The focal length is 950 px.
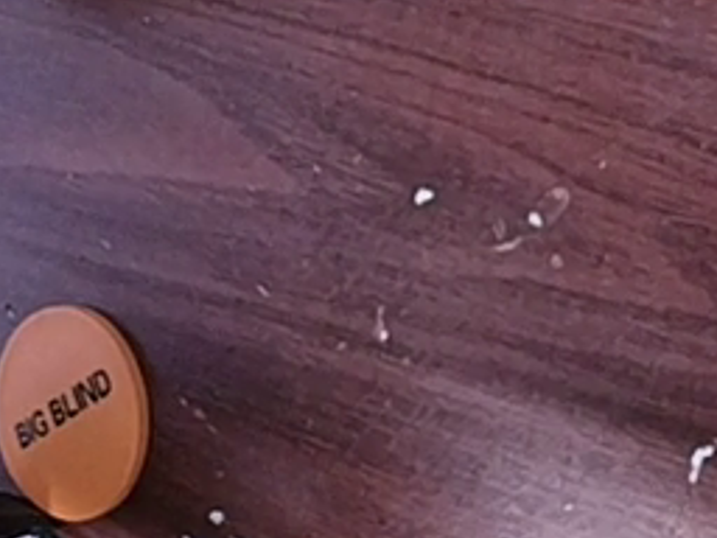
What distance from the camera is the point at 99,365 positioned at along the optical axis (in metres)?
0.203

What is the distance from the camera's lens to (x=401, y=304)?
0.172m

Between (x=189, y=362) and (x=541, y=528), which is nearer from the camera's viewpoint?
(x=541, y=528)

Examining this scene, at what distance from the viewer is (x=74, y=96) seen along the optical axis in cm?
21.5

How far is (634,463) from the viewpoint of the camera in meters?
0.150

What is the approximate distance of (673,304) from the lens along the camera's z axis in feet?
0.486

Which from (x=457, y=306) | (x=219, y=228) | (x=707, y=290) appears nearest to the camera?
(x=707, y=290)

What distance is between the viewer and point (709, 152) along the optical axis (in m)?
0.146

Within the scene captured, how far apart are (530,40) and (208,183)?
0.236 ft

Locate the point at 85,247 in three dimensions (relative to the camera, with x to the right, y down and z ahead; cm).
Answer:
(-6.2, -0.5, 21.0)

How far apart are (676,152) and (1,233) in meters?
0.160

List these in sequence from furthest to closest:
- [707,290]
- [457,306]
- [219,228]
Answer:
[219,228], [457,306], [707,290]

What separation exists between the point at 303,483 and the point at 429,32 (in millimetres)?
88

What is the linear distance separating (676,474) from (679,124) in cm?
5.8

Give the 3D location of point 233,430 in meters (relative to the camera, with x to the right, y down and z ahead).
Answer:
(-0.025, 0.032, 0.189)

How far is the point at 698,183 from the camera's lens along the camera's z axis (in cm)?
14.7

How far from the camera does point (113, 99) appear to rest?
208 millimetres

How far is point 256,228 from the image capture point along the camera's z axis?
18.8 cm

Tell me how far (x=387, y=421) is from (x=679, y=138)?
0.072 metres

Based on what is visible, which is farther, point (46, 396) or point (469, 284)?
point (46, 396)

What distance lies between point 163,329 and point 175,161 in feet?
0.115

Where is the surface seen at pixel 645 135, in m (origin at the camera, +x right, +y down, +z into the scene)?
(0.047, -0.022, 0.151)

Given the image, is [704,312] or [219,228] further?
[219,228]
